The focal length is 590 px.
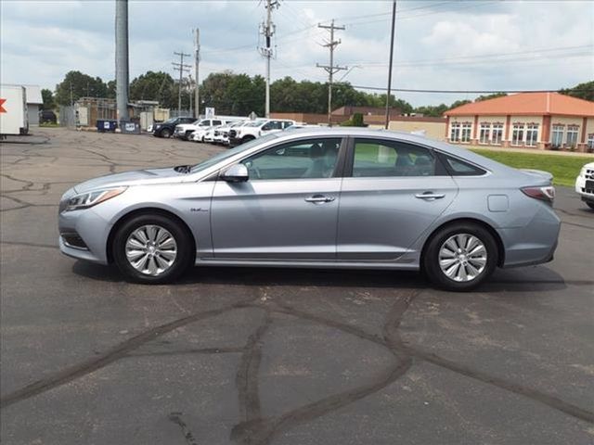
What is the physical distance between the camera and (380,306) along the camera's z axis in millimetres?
5500

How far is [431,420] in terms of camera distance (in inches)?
136

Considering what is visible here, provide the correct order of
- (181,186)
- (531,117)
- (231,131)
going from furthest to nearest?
(531,117)
(231,131)
(181,186)

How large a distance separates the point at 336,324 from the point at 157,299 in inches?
66.5

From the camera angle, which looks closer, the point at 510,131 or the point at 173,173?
the point at 173,173

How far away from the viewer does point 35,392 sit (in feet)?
11.8

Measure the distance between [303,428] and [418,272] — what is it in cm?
365

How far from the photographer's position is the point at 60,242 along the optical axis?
6102 millimetres

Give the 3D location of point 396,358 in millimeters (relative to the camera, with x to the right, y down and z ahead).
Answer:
(731, 996, 4320)

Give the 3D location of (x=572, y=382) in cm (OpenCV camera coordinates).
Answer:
(188, 109, 402)

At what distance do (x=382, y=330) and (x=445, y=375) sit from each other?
875mm

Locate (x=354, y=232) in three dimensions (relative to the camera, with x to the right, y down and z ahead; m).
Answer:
(0.56, 0.10, 5.83)

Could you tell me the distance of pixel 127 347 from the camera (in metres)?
4.34

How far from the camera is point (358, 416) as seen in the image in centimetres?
346

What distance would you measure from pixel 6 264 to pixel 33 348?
2.59 m

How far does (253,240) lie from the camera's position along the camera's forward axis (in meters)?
5.81

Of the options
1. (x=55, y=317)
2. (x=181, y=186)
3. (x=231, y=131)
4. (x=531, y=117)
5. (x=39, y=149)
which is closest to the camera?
(x=55, y=317)

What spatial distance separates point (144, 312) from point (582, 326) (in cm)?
382

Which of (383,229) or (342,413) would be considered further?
(383,229)

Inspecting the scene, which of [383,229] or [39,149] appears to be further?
[39,149]

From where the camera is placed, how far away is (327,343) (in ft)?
14.9

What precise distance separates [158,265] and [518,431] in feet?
12.1

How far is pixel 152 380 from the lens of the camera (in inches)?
150
